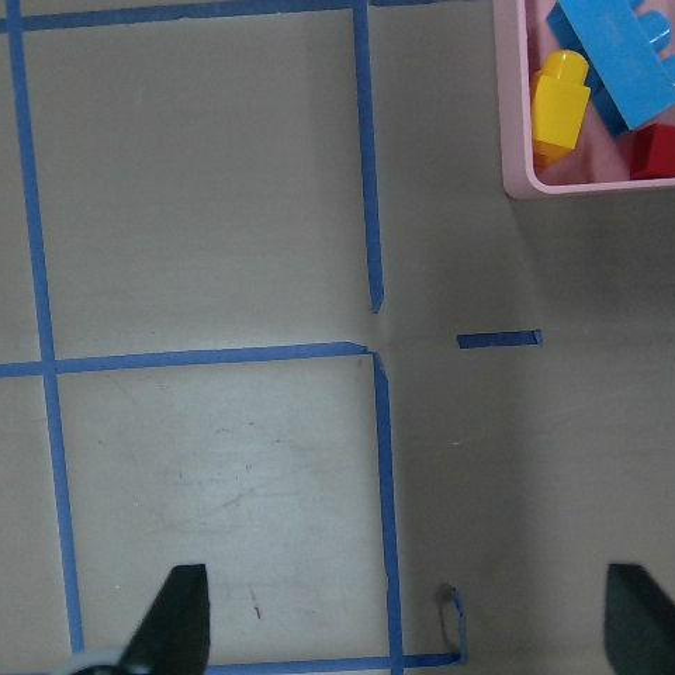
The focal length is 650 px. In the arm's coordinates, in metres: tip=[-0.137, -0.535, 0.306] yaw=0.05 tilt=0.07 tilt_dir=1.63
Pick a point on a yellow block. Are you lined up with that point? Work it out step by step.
Yellow block: pixel (561, 92)
Going straight down, the gripper lands at: (382, 399)
Gap right in the picture ≈ 0.118 m
Gap up in the picture ≈ 0.201 m
Picture right, in the arm's axes = (cos(yaw), sin(yaw)) = (cos(0.05), sin(0.05)) = (0.999, 0.050)
Picture up, in the arm's axes = (-sin(yaw), cos(yaw)) = (-0.050, 0.999)
Move = gap right × picture right + gap up × picture up = 0.118 × (0.999, 0.050) + 0.201 × (-0.050, 0.999) = (0.108, 0.207) m
New position = tip + move = (-0.137, -0.535) + (0.108, 0.207) = (-0.029, -0.328) m
Distance to move = √(0.108² + 0.207²) = 0.233 m
Lined up (within 0.02 m)? 0.233 ≥ 0.02, so no
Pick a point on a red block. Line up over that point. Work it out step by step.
Red block: pixel (668, 151)
Going straight down, the gripper lands at: (382, 399)
Gap right in the picture ≈ 0.188 m
Gap up in the picture ≈ 0.163 m
Picture right, in the arm's axes = (cos(yaw), sin(yaw)) = (cos(0.05), sin(0.05)) = (0.999, 0.050)
Picture up, in the arm's axes = (-sin(yaw), cos(yaw)) = (-0.050, 0.999)
Move = gap right × picture right + gap up × picture up = 0.188 × (0.999, 0.050) + 0.163 × (-0.050, 0.999) = (0.180, 0.172) m
New position = tip + move = (-0.137, -0.535) + (0.180, 0.172) = (0.043, -0.363) m
Distance to move = √(0.180² + 0.172²) = 0.249 m
Lined up before moving (within 0.02 m)? 0.249 ≥ 0.02, so no
